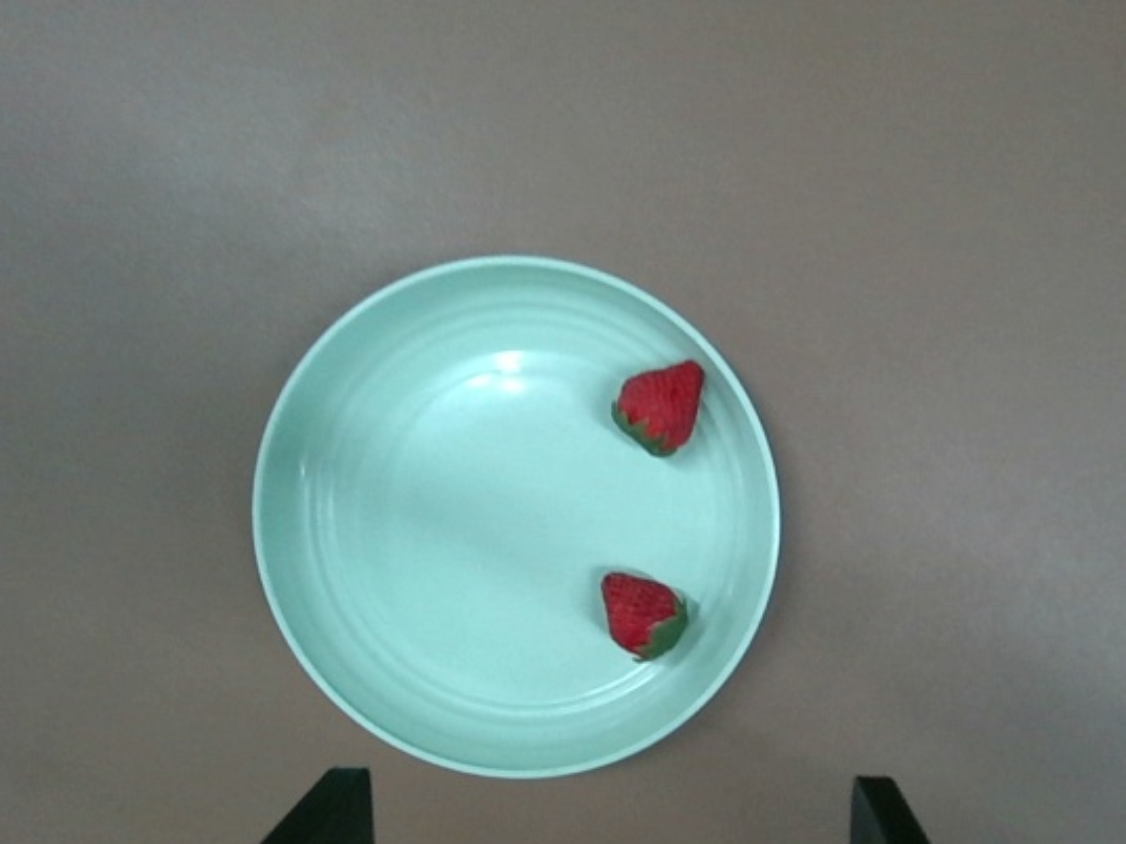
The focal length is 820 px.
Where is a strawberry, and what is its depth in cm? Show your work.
Position in the image: (654, 410)
Opposite edges: (641, 443), (677, 363)
Size in pixels = √((677 − 641)² + (443 − 363)²) = 88 px
Real size ≈ 3.3 cm
Depth = focal length × real size / size in pixels = 820 × 3.3 / 88 = 30.8 cm
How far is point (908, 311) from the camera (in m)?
0.323
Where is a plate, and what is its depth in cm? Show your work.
Position in the image: (450, 498)
Opposite edges: (253, 516), (778, 516)
Size in pixels = 778 − 253 = 525 px
Real size ≈ 19.9 cm
Depth = focal length × real size / size in pixels = 820 × 19.9 / 525 = 31.1 cm
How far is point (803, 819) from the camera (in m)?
0.347
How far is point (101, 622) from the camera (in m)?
0.338
